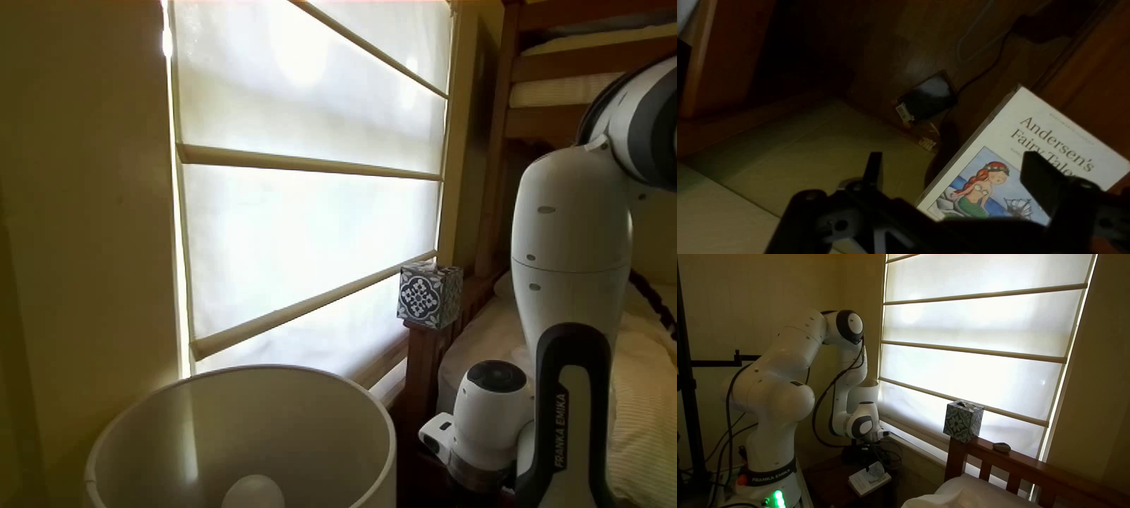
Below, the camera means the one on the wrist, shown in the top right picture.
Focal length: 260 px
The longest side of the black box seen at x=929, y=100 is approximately 0.191 m.
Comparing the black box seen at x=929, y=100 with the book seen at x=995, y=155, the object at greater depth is the black box.
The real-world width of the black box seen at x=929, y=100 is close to 0.111 m.
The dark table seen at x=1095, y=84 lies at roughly 0.263 m from the camera.
